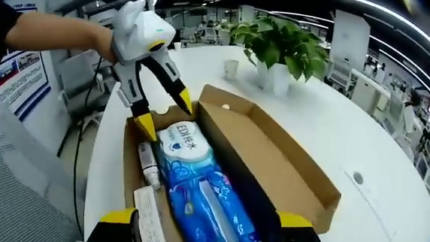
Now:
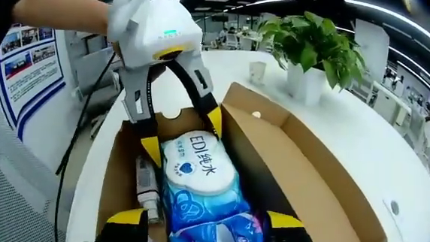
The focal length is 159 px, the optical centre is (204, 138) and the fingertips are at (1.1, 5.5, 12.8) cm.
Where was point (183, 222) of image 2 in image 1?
[177, 180]
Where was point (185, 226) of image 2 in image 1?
[179, 183]
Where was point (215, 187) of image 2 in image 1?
[196, 156]
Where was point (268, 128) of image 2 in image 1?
[236, 117]
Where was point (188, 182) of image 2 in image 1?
[178, 154]
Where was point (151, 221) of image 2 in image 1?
[155, 187]
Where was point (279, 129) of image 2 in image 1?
[245, 117]
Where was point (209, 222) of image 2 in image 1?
[194, 177]
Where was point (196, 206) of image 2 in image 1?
[185, 169]
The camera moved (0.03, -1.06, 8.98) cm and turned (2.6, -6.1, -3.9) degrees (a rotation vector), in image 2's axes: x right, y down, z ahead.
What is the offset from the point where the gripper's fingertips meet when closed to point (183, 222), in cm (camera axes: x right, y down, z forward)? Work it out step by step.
Match in image 1: (177, 180)
Lens distortion: too large to triangulate
Estimated depth: about 13.8 cm
Right of the camera: about -2.0 cm
Down from the camera: about 8.1 cm
Offset = (right, down, depth) - fingertips = (-2.0, 8.1, 13.8) - (1.1, 5.5, 12.8) = (-3.1, 2.6, 1.0) cm
Between the fingers? no
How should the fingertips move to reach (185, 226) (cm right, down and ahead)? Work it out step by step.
Match in image 1: (179, 183)
Lens distortion: too large to triangulate
Estimated depth: about 13.5 cm
Right of the camera: about -1.9 cm
Down from the camera: about 8.4 cm
Offset = (right, down, depth) - fingertips = (-1.9, 8.4, 13.5) - (1.1, 5.5, 12.8) = (-3.0, 2.9, 0.7) cm
Between the fingers? no
